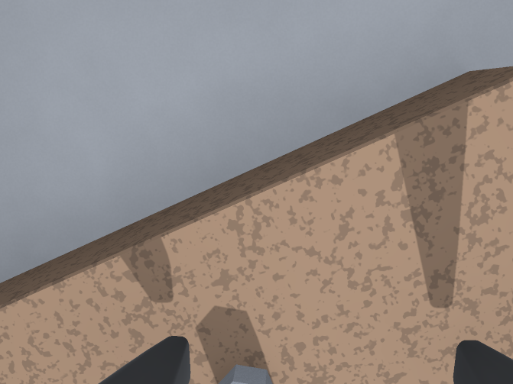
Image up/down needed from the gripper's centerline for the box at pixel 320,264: Up.
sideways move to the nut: Left by 0.021 m.
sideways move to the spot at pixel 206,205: Left by 0.035 m.
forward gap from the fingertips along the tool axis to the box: 0.009 m.
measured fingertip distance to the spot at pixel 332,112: 0.089 m.
